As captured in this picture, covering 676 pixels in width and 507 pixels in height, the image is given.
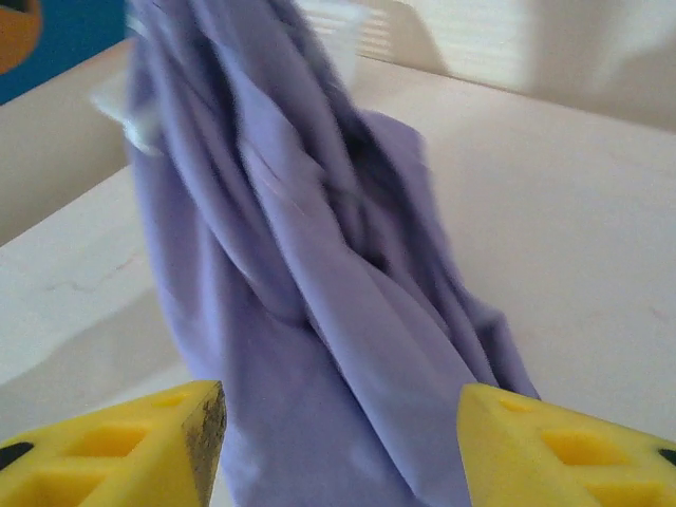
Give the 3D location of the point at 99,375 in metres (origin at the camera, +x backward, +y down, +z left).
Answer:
(-0.392, 0.116, 0.225)

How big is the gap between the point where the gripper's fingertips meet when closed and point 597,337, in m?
0.303

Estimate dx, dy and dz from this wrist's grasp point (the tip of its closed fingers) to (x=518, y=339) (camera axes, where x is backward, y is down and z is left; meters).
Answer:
(-0.238, 0.035, -0.145)

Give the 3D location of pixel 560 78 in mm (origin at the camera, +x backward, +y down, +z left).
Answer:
(-502, -213, -274)

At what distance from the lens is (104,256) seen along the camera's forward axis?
504mm

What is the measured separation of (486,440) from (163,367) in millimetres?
365

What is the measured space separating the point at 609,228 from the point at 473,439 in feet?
1.236

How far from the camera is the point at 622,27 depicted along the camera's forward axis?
426 mm

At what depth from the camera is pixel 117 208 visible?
0.563 meters

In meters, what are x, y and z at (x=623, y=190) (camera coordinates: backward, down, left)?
(-0.404, -0.062, -0.283)

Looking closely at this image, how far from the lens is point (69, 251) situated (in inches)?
20.66

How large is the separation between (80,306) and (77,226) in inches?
6.04

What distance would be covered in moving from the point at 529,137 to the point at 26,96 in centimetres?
66.4

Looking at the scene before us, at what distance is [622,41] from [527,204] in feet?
0.671

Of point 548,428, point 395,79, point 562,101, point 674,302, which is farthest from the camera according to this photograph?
point 395,79

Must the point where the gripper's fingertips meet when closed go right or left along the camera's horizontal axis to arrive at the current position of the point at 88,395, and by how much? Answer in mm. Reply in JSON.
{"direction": "left", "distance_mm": 230}

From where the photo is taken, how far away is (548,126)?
48.7 cm

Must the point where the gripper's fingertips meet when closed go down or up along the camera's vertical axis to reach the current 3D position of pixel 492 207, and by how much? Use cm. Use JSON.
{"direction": "up", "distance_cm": 8.1}

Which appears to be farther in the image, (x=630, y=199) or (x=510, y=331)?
(x=630, y=199)

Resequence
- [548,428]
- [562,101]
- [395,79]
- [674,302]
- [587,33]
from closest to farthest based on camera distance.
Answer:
1. [548,428]
2. [674,302]
3. [587,33]
4. [562,101]
5. [395,79]

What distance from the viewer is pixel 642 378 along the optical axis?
294mm

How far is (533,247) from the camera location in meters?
0.384

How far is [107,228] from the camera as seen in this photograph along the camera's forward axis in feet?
1.770

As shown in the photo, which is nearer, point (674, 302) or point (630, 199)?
point (674, 302)

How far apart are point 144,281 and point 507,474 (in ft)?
1.519

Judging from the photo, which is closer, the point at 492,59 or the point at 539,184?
the point at 539,184

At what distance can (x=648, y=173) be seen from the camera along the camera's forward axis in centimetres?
41.1
